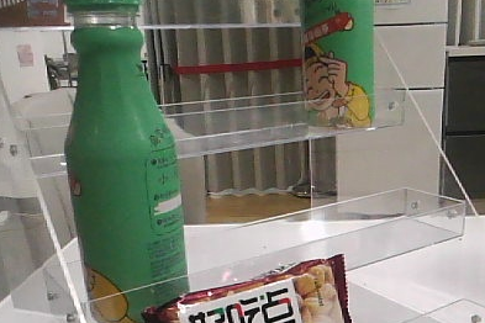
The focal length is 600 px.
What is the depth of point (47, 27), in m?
0.456
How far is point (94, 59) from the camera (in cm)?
34.5
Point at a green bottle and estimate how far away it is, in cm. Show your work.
Pixel: (120, 151)
Opposite edges: (66, 158), (175, 144)
Size in pixels = sqrt((175 - 66)^2 + (158 - 144)^2) = 110 px
Actual size ≈ 6.3 cm
Distance = focal length * actual size / size in pixels = 600 * 6.3 / 110 = 34.4 cm
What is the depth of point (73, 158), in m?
0.357
